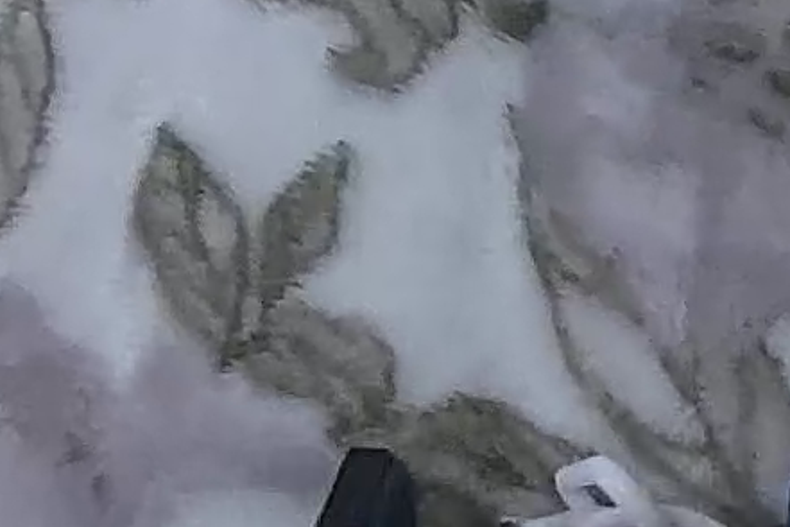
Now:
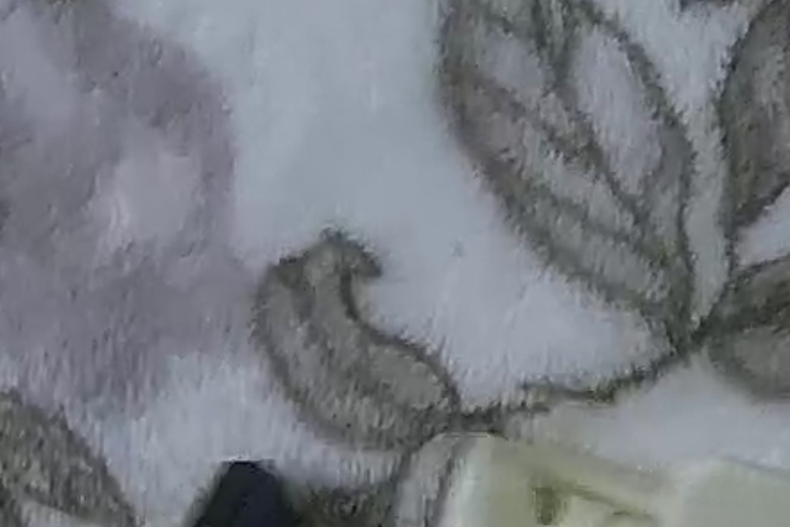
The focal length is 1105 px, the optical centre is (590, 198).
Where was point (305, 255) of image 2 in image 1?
out of view
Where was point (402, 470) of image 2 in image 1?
out of view
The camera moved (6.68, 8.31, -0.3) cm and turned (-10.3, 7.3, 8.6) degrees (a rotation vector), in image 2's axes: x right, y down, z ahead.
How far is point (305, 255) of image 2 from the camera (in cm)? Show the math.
Match in image 1: out of view, so can't triangulate
Depth ≈ 12.7 cm
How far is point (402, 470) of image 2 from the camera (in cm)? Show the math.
Match in image 1: out of view, so can't triangulate
Depth ≈ 12.4 cm
